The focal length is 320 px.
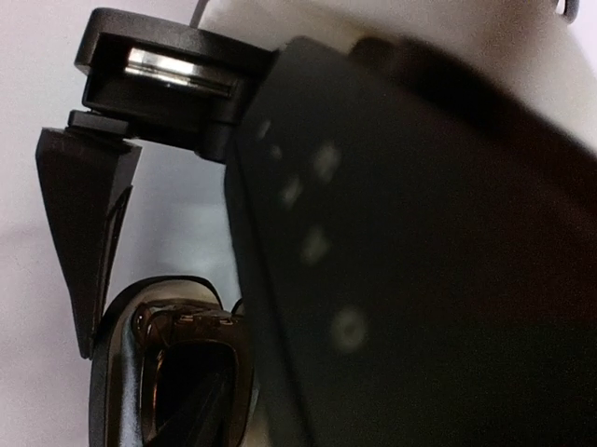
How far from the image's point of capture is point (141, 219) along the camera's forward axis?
15.0 cm

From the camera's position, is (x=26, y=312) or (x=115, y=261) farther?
(x=115, y=261)

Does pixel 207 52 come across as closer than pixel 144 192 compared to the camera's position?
Yes

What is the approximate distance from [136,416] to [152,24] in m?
0.105

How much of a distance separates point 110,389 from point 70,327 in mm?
54

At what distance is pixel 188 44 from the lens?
0.189 feet

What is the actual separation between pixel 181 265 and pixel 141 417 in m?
0.094

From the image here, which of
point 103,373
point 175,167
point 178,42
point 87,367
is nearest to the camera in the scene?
point 178,42

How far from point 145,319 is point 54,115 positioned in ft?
0.357

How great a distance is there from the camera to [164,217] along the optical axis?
0.161m

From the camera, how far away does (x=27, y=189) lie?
106 millimetres

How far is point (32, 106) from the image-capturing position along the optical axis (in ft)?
0.357

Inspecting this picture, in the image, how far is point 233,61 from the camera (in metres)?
0.062

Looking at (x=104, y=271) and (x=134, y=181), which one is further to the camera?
(x=134, y=181)

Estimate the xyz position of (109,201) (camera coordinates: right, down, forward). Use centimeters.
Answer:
(-3.9, -0.5, 6.2)

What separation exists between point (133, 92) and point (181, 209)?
4.36 inches

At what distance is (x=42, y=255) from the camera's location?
108 mm

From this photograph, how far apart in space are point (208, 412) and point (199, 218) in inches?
4.94

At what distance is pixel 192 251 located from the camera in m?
0.171

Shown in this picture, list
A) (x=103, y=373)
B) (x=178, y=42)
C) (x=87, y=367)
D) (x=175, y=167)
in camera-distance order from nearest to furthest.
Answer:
1. (x=178, y=42)
2. (x=103, y=373)
3. (x=87, y=367)
4. (x=175, y=167)

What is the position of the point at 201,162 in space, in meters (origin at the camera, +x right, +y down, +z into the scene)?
(-0.055, -0.037, 0.186)

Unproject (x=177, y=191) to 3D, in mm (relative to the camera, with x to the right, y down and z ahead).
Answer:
(-64, -18, 170)

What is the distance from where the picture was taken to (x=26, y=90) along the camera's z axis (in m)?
0.106
